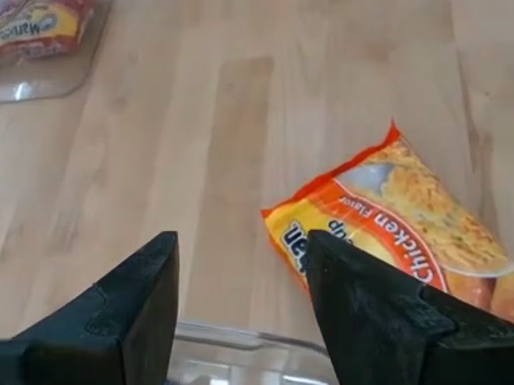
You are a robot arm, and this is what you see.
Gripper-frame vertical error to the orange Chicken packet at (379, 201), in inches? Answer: down: 1.8
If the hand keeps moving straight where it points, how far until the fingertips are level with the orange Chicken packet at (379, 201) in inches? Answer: 5.5
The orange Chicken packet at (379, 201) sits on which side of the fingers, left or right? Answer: right
